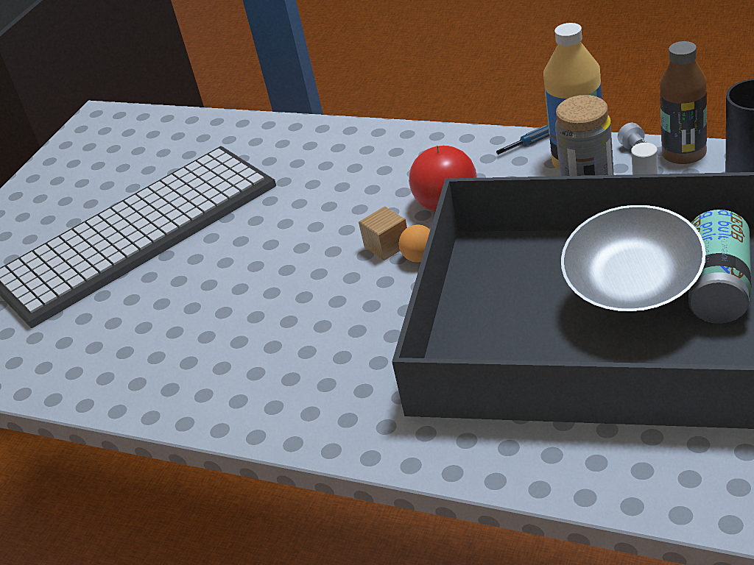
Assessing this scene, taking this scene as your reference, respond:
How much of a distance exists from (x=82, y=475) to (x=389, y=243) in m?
1.127

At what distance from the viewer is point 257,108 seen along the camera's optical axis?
3.203 meters

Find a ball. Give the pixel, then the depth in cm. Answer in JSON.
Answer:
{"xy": [414, 242], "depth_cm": 132.8}

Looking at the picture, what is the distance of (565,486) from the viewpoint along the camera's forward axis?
1.067m

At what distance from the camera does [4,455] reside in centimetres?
232.2

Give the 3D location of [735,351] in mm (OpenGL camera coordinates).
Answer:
(350, -67, -1156)

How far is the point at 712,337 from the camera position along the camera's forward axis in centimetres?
117.6

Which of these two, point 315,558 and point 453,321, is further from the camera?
point 315,558

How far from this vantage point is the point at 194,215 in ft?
4.858

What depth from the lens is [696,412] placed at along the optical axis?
108.2cm

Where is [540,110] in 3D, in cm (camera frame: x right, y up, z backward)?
(40.6, 42.8, -294.5)

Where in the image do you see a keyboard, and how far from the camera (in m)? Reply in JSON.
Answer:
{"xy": [129, 234], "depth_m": 1.475}

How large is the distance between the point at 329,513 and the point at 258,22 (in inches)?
46.84

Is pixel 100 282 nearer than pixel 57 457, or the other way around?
pixel 100 282

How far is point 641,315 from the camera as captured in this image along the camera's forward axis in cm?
121.9

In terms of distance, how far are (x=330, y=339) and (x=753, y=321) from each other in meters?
0.439

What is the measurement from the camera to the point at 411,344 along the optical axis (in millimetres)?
1176

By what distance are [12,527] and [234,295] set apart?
1.041 meters

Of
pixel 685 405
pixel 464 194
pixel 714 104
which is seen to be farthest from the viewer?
pixel 714 104
